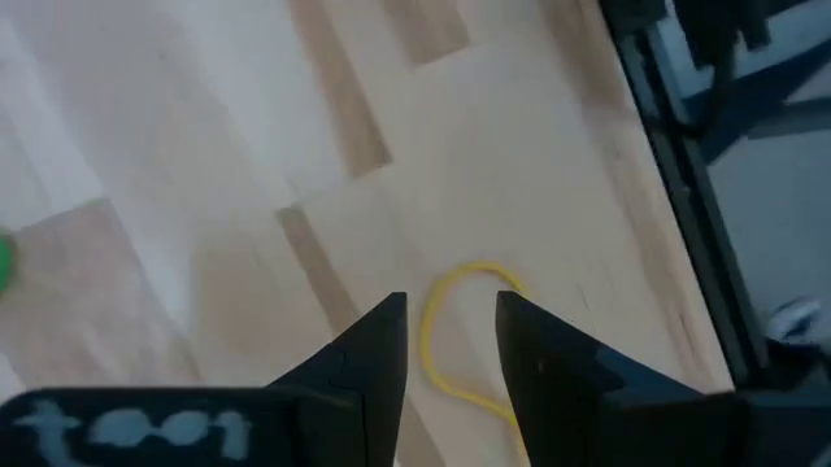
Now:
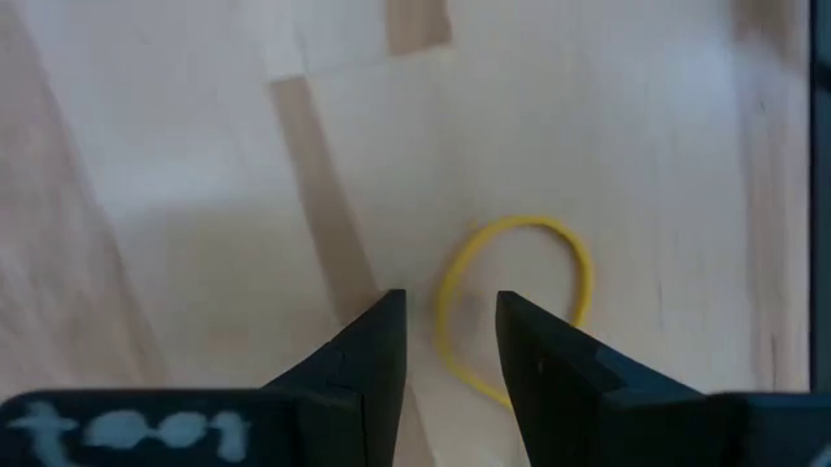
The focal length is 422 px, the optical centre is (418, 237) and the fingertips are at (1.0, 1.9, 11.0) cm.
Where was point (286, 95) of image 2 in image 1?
[290, 221]
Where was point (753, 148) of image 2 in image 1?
[621, 182]
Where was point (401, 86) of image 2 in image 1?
[364, 195]
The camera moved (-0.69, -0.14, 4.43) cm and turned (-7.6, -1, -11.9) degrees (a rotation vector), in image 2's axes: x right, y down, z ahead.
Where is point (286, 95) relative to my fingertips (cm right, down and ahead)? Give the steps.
In image 1: (290, 221)
Lens distortion: small
Corrected for the turn = (290, 221) rotated by (7.6, 1, 11.9) degrees = (308, 139)
Disparity in y = 139 − 95 = 44 px
Pixels from centre = 139 − 237 = -98 px
Depth = (focal length × move down − pixels from centre × move ahead) ÷ disparity = (422 × (-0.14) − (-98) × 4.43) ÷ 44 = (-59.08 − (-434.14)) ÷ 44 = 375.06 ÷ 44 = 8.5 cm
Right of the camera = (x − centre x) × depth ÷ focal length = (286 − 418) × 8.5 ÷ 422 = -2.7 cm
Down from the camera = (y − centre y) × depth ÷ focal length = (95 − 237) × 8.5 ÷ 422 = -2.9 cm
From the fingertips = (right, down, depth) − fingertips = (-2.7, -2.9, 8.5) − (1.0, 1.9, 11.0) = (-3.7, -4.8, -2.5) cm
Would closing now pinch that exact spot? no
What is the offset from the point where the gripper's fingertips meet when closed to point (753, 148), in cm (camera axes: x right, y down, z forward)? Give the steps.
In image 1: (621, 182)
Lens distortion: small
Corrected for the turn = (621, 182) rotated by (7.6, 1, 11.9) degrees = (647, 169)
Disparity in x = 647 − 753 = -106 px
Pixels from centre = 647 − 418 = 229 px
Depth = (focal length × move right − pixels from centre × move ahead) ÷ disparity = (422 × (-0.69) − 229 × 4.43) ÷ (-106) = (-291.18 − 1014.47) ÷ (-106) = -1305.65 ÷ (-106) = 12.3 cm
Right of the camera = (x − centre x) × depth ÷ focal length = (753 − 418) × 12.3 ÷ 422 = 9.8 cm
Down from the camera = (y − centre y) × depth ÷ focal length = (148 − 237) × 12.3 ÷ 422 = -2.6 cm
From the fingertips = (right, down, depth) − fingertips = (9.8, -2.6, 12.3) − (1.0, 1.9, 11.0) = (8.8, -4.5, 1.3) cm
Would closing now pinch that exact spot? no
